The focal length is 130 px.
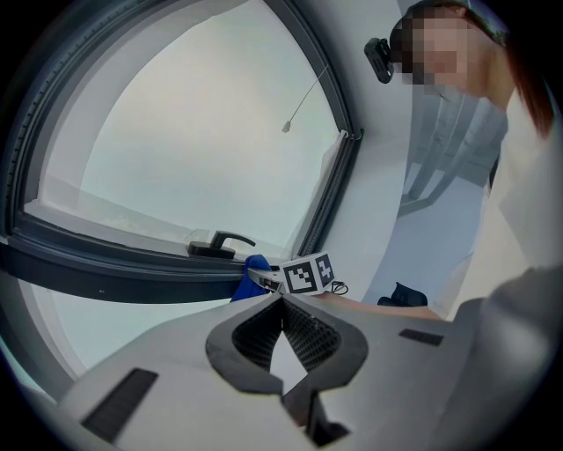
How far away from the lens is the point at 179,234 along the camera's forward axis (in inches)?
9.65

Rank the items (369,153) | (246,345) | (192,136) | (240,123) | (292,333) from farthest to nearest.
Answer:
(369,153) → (240,123) → (192,136) → (292,333) → (246,345)

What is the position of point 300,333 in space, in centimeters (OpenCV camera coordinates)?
(1.4, 7.6, 7.9)

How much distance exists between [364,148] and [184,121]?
799 millimetres

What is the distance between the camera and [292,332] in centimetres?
8.8

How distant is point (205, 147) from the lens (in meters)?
0.23

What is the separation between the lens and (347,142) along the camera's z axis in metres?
0.59

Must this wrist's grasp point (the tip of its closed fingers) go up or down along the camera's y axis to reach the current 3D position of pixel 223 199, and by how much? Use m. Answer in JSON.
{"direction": "up", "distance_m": 0.118}

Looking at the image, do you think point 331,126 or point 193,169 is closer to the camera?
point 193,169

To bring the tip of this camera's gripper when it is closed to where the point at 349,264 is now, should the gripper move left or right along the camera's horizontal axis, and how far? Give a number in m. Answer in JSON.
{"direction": "right", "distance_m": 0.283}

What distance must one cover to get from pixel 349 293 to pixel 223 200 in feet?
1.85

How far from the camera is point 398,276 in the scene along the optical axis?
1.07 metres

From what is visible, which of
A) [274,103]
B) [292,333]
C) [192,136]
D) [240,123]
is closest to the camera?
[292,333]

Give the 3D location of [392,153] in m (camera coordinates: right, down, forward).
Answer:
(0.566, -0.368, 0.499)

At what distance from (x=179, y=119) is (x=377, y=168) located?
0.76 meters

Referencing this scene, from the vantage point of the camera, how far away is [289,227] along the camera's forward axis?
0.54 meters

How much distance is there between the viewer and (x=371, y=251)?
0.47 m

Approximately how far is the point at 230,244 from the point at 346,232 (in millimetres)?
474

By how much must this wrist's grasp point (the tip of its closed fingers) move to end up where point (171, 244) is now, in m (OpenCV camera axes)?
(-0.231, -0.017, 0.116)

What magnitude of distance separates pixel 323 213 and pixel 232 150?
1.468 ft

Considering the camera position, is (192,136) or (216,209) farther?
(216,209)

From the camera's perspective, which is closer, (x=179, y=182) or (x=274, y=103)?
(x=179, y=182)

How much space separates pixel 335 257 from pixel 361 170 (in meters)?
0.45

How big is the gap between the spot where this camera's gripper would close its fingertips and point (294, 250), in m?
0.49

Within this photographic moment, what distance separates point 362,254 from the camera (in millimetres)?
489

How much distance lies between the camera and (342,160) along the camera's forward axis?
58.4 cm

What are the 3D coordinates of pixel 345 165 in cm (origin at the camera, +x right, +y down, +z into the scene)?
(32.1, -30.4, 58.3)
